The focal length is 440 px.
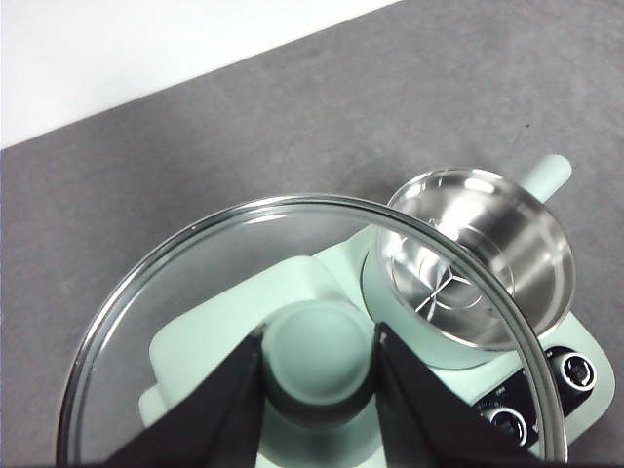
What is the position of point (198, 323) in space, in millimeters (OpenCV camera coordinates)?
(-98, 72, 358)

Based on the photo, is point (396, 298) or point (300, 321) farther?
point (396, 298)

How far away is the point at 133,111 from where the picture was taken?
55.3 centimetres

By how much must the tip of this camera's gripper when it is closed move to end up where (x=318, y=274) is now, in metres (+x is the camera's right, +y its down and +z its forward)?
(-0.002, 0.006, 0.268)

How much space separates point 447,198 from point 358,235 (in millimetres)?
92

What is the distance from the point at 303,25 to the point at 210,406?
63.1cm

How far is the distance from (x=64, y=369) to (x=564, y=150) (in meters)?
0.630

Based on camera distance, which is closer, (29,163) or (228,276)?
(228,276)

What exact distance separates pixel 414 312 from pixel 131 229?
322mm

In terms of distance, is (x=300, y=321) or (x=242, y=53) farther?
(x=242, y=53)

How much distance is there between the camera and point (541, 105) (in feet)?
2.027

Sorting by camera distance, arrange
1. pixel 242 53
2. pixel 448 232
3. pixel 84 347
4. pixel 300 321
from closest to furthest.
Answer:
pixel 300 321, pixel 84 347, pixel 448 232, pixel 242 53

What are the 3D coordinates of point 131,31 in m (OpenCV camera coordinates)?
(-0.206, -0.222, 0.487)

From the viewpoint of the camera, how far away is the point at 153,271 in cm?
15.8

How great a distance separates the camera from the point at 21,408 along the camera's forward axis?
1.299 feet

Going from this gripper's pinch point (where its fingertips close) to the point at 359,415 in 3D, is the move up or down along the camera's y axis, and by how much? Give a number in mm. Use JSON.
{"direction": "down", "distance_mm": 17}

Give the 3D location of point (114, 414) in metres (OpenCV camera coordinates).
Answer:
(-0.183, 0.162, 0.398)

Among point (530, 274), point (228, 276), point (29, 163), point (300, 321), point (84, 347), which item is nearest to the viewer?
point (300, 321)

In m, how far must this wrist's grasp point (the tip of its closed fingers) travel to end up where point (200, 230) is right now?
0.070

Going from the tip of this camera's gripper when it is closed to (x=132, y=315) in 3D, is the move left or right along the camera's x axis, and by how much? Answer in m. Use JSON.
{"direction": "left", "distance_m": 0.066}

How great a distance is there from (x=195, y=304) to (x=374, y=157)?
283mm

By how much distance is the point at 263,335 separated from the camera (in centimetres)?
11.3

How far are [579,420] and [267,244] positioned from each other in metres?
0.325

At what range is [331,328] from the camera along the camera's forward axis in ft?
0.373

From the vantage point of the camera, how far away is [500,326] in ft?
1.148

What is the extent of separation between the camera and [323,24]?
0.645 metres

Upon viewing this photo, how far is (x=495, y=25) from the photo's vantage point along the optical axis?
2.244 feet
